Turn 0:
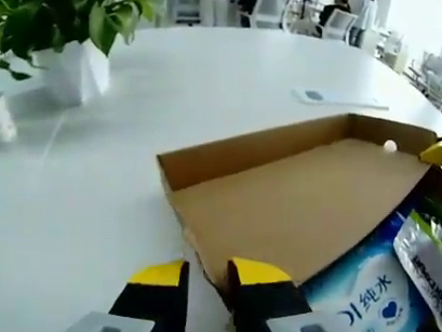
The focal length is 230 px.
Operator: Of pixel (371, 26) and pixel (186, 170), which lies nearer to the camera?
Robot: Pixel (186, 170)
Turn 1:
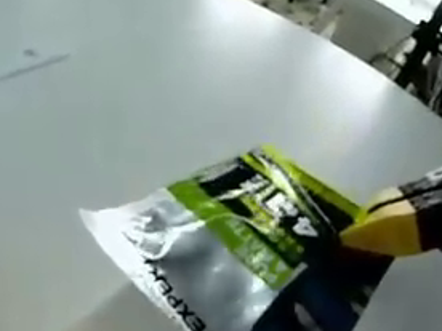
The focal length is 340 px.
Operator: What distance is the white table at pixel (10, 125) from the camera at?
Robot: About 24.3 cm
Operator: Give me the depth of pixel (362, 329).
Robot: About 18.8 cm
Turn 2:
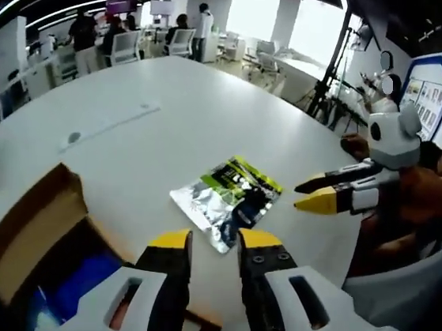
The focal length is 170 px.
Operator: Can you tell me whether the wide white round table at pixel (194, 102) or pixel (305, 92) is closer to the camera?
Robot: The wide white round table at pixel (194, 102)
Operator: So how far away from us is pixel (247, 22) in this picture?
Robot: About 355.4 cm
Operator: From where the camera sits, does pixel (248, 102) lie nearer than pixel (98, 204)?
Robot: No
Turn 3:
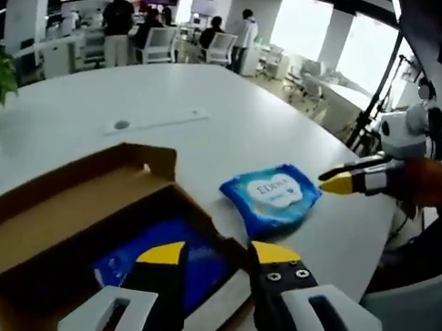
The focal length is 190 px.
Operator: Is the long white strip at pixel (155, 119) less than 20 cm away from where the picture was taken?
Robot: No
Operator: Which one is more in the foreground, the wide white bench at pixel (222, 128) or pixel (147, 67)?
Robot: The wide white bench at pixel (222, 128)
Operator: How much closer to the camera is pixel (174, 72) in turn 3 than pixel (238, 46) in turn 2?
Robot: 273.7 cm
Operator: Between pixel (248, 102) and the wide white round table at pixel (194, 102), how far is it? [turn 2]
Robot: About 18.0 cm
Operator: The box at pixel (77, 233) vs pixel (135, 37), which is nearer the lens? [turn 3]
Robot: The box at pixel (77, 233)
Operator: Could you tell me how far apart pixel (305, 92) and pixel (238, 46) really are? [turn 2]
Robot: About 281.0 cm
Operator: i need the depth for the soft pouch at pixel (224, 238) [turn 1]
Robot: About 16.2 cm
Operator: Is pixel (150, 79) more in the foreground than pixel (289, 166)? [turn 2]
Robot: No
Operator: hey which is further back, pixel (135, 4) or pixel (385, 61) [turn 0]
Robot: Pixel (385, 61)
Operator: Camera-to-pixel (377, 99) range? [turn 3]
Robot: About 65.4 cm
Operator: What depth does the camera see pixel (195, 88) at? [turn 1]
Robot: About 34.0 cm
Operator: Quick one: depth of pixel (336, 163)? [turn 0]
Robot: About 23.9 cm
